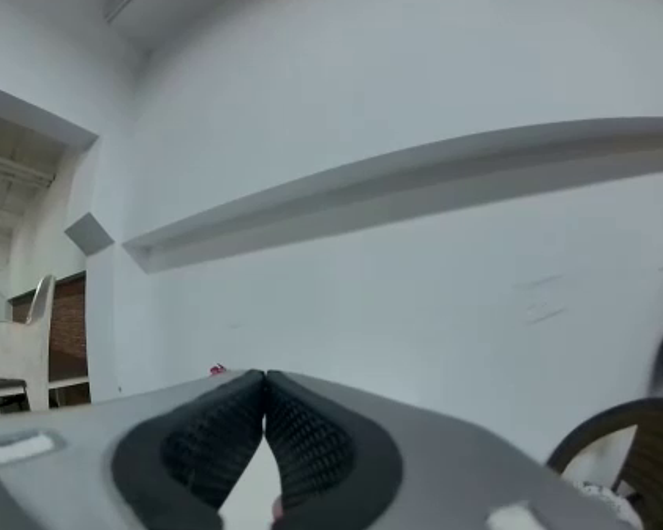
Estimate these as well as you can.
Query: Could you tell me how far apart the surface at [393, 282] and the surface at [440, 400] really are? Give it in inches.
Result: 15.8 in
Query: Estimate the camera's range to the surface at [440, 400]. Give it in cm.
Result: 69.9 cm
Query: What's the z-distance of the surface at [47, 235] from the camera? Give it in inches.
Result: 55.3 in
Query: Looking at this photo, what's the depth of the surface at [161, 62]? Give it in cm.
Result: 106.6 cm
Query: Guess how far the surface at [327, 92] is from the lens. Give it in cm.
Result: 71.1 cm
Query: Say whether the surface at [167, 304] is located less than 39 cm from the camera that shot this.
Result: nope
